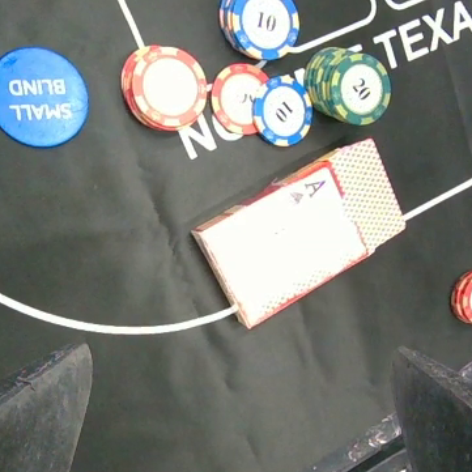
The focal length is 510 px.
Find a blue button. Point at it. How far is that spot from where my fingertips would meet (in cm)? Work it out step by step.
Where the fingertips would meet: pixel (240, 359), depth ≈ 14.9 cm
Blue button: pixel (37, 90), depth ≈ 26.2 cm
Ahead = object depth - fingertip depth = 26.2 - 14.9 = 11.3 cm
Right of the fingertips ≈ -10.6 cm
Down from the fingertips ≈ -12.4 cm
Straight-line distance = √(ahead² + right² + down²) = √(11.3² + (-10.6)² + (-12.4)²) = 19.8 cm
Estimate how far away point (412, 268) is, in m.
0.362
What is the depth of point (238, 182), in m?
0.309
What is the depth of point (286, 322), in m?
0.337
